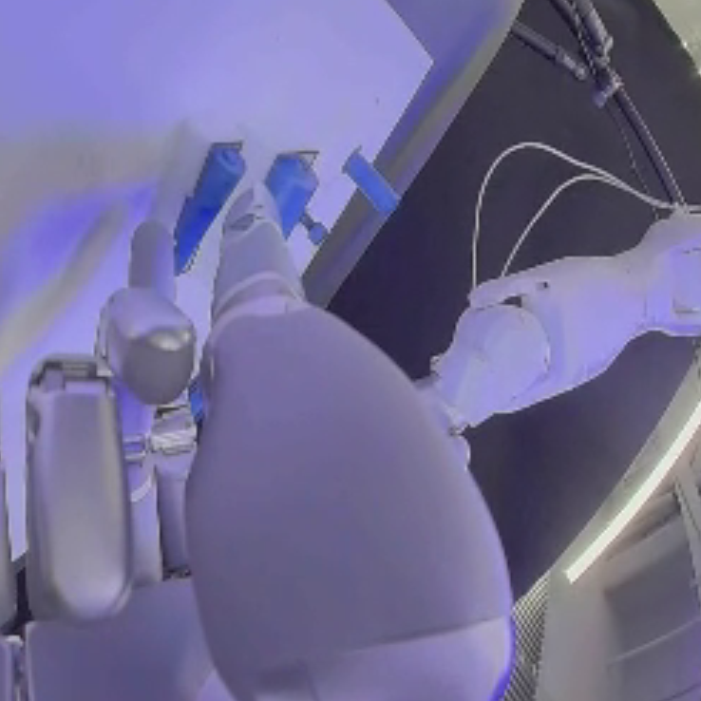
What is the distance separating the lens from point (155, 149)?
0.104 metres

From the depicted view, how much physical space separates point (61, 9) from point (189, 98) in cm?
5.3

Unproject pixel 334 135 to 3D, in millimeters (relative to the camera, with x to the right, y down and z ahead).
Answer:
(-5, -104, 223)

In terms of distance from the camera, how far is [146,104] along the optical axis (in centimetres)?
8.9

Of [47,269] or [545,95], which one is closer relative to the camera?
[47,269]

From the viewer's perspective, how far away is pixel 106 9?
6.0 centimetres

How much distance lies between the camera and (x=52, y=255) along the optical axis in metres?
0.090

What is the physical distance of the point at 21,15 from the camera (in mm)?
44

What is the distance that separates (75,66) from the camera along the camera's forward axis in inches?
2.45

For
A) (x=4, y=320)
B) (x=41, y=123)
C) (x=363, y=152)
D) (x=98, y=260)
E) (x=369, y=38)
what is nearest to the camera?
(x=41, y=123)

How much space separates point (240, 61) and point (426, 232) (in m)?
0.664

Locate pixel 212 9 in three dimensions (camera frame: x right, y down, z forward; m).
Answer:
(-0.033, -0.078, 0.088)

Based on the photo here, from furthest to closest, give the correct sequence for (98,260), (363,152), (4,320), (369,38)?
(363,152) > (369,38) > (98,260) > (4,320)

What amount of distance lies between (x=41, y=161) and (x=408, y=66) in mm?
261

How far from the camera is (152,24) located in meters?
0.074

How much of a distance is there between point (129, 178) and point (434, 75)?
331 mm

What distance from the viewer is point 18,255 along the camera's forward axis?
7.8 cm

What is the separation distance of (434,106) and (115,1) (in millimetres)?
439

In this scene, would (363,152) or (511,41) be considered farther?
(511,41)

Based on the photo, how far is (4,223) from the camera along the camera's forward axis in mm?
68

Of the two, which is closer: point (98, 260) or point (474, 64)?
point (98, 260)

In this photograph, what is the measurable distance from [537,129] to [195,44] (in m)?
0.720

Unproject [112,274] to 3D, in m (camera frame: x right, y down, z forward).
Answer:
(-0.089, -0.024, 0.125)
